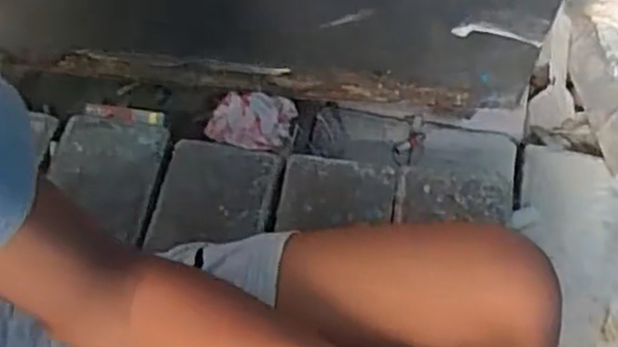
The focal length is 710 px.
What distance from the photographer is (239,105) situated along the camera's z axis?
717 mm

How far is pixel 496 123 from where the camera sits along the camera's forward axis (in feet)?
2.55

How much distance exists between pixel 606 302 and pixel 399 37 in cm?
31.4

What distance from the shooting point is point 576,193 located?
715mm

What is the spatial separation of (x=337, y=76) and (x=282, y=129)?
0.08 meters

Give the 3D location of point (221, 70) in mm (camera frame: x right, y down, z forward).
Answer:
(-87, -102, 702)

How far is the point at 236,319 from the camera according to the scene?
1.433 ft

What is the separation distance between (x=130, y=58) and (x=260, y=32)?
144 millimetres

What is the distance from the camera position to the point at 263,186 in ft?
2.24

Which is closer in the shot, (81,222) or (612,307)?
(81,222)

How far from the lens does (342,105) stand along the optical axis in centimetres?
80.4

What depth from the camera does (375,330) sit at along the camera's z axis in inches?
18.83

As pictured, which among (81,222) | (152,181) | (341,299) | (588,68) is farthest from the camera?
(588,68)

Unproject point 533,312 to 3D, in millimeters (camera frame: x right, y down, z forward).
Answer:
(151, 93, 480)

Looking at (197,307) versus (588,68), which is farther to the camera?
(588,68)

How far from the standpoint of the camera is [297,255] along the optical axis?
0.50 m

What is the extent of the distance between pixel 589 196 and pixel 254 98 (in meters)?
0.35

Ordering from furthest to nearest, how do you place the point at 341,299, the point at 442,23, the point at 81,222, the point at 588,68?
the point at 588,68
the point at 442,23
the point at 341,299
the point at 81,222

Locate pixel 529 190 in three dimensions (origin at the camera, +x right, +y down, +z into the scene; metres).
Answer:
(0.226, 0.018, 0.730)

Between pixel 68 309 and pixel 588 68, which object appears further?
pixel 588 68

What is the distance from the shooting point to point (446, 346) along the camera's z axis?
18.68 inches

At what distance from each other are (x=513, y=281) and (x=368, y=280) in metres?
0.10

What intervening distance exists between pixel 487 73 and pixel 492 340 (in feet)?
0.93
